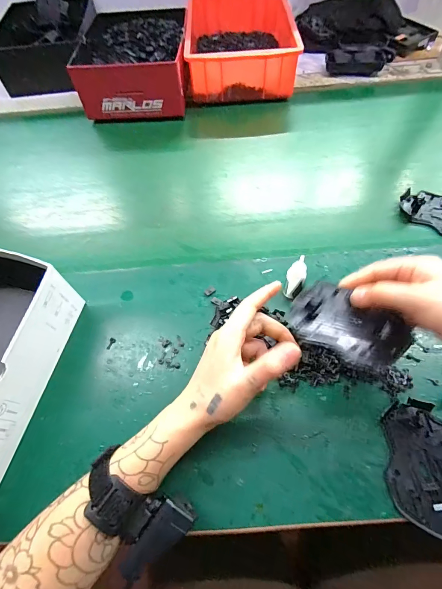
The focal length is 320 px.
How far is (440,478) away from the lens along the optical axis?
0.986 feet

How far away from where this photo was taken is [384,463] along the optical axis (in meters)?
0.310

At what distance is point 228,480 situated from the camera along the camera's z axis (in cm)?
31.2

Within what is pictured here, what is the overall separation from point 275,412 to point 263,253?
20.9 cm

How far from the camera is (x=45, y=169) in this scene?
548mm

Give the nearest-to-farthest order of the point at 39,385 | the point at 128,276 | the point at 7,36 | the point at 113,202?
the point at 39,385 < the point at 128,276 < the point at 113,202 < the point at 7,36

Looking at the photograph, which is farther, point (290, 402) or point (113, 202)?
point (113, 202)

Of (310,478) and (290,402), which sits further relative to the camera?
(290,402)

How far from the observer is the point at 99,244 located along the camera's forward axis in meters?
0.475

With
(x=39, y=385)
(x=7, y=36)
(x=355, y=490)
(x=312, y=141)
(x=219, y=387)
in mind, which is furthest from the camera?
(x=7, y=36)

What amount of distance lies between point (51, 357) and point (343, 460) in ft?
1.090

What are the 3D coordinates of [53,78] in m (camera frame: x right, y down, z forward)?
(-0.376, -0.484, 0.717)

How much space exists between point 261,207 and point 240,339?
26.8cm

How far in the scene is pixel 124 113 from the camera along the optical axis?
0.595 m

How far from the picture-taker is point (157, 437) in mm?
275

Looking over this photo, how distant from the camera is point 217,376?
0.907 ft

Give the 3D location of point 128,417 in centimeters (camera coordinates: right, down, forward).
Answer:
(-10.0, 13.3, 34.3)

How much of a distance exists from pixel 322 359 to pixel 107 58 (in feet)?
2.215

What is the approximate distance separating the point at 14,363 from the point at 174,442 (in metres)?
0.171

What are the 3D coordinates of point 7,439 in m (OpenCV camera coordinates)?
(-0.212, 0.144, 0.314)

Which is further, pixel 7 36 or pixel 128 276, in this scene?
pixel 7 36

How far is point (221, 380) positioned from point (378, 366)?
0.193 metres

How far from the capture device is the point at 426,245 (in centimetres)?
43.3
